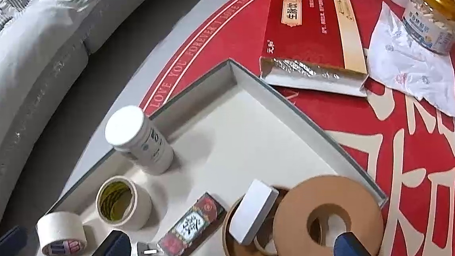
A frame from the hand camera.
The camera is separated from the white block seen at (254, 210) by 18.2 centimeters.
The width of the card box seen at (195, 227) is 2.9 centimeters.
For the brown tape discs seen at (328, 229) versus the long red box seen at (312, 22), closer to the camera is the brown tape discs.
